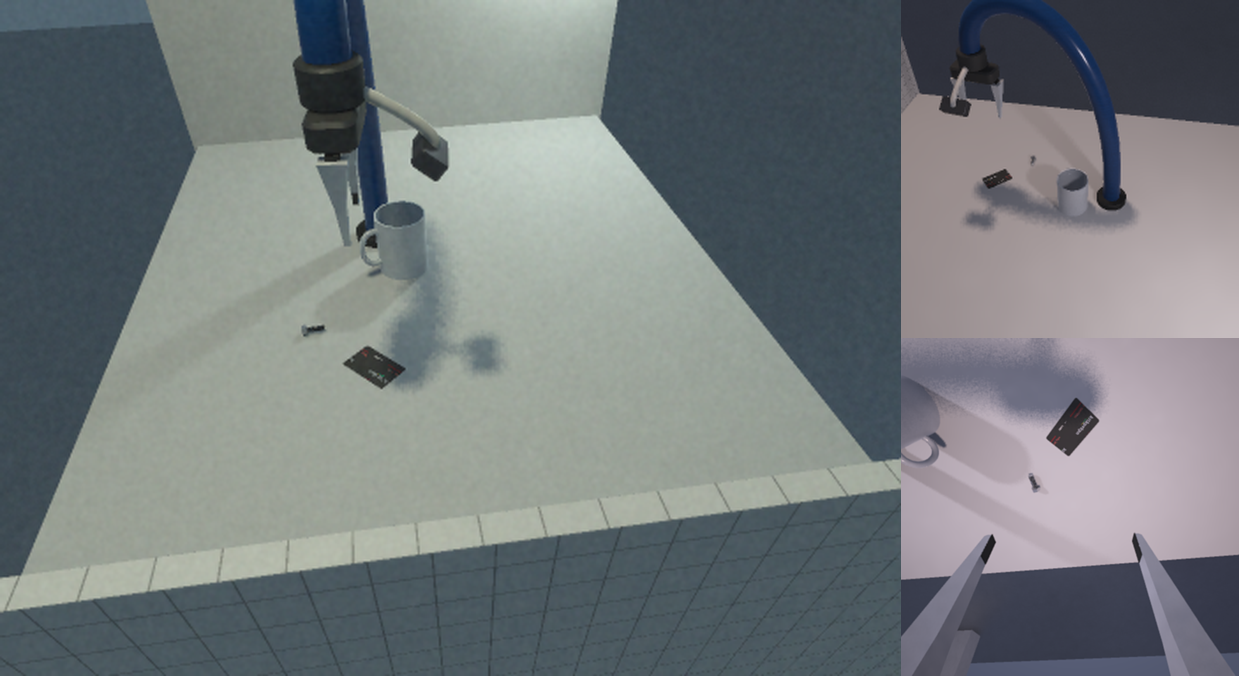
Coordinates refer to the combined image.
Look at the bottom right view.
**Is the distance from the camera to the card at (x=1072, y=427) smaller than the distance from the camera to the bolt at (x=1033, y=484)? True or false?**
True

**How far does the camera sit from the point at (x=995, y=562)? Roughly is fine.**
58 cm

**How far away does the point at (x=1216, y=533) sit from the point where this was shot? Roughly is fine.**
47 cm

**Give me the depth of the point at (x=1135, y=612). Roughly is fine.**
223 cm

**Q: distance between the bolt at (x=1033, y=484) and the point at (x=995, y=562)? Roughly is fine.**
33 cm

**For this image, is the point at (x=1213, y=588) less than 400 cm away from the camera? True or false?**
True

